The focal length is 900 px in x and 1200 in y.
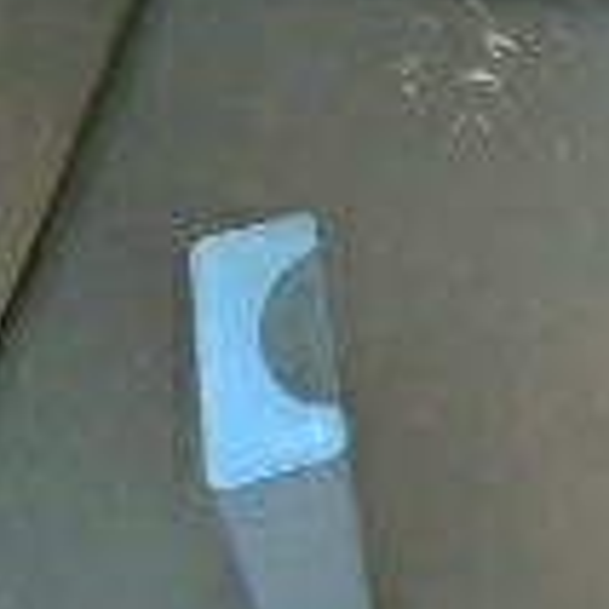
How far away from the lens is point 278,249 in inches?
6.60

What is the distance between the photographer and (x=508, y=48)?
1.039ft

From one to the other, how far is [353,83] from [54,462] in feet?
0.446

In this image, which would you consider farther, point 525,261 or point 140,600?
point 525,261

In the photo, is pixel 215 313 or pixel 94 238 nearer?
pixel 215 313

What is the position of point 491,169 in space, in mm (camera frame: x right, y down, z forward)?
(63, -34, 295)

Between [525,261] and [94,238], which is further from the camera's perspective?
[94,238]

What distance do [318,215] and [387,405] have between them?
58 mm

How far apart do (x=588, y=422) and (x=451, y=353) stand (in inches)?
1.70

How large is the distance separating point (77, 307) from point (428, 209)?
0.113 m

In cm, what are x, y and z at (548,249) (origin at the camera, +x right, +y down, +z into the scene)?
(7.8, -1.3, 27.9)

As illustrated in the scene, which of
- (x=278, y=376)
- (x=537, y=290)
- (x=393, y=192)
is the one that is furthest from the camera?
(x=393, y=192)

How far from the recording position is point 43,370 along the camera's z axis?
0.285 meters

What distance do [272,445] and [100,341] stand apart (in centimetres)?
14.6

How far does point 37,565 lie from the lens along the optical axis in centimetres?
25.9

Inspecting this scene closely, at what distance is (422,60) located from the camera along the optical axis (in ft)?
1.048

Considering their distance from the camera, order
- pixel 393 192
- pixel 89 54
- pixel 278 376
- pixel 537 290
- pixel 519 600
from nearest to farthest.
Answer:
pixel 278 376 → pixel 519 600 → pixel 537 290 → pixel 393 192 → pixel 89 54

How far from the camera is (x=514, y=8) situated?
12.78 inches

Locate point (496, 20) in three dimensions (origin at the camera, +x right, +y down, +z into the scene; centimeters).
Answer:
(7.1, -7.9, 32.3)

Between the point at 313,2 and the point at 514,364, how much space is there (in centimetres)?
13.7

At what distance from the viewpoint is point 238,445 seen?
153 millimetres

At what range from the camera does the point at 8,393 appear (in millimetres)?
283

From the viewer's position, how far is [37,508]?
0.266 meters
